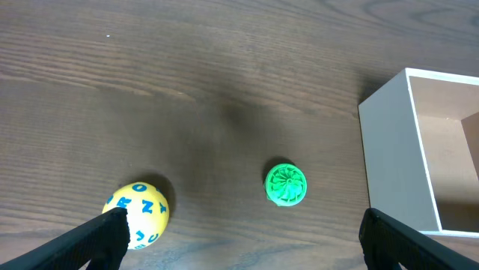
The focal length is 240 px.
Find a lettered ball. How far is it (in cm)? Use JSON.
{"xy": [138, 197], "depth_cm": 24.0}
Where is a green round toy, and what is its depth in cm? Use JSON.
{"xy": [285, 181], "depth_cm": 29.8}
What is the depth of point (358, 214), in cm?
32.6
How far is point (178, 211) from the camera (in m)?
0.30
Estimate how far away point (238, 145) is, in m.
0.34
